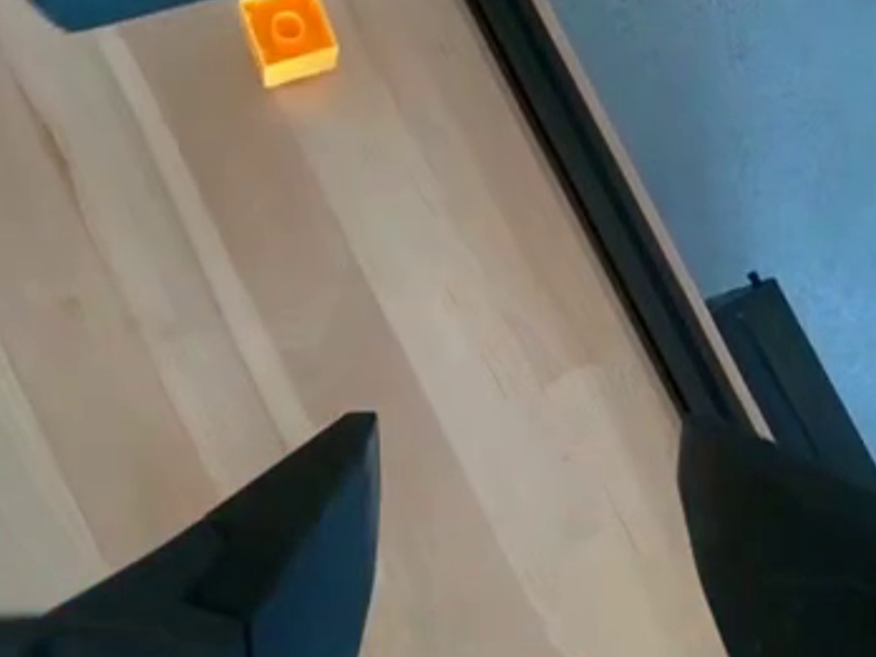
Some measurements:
What's the left-right separation from the fingertips to the orange block? No need to be exact. Say it as you would aloud.
Left seven centimetres.
Along the approach axis, how far is the orange block ahead of the jaws? No need to be exact. Say it as you would aloud.
Twenty-seven centimetres.
Looking at the wrist feed, should the fingers be moved up or down to point at the orange block?
Up.
